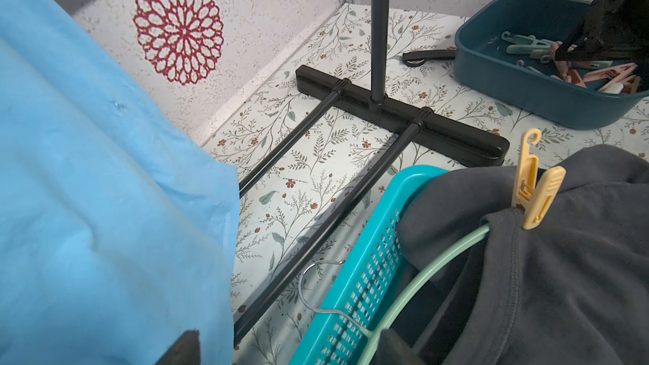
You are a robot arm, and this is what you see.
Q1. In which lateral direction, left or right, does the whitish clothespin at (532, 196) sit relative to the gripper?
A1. Right.

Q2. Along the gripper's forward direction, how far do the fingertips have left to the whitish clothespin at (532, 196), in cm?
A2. 11.2 centimetres.

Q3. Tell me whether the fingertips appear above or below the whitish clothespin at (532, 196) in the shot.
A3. Below.

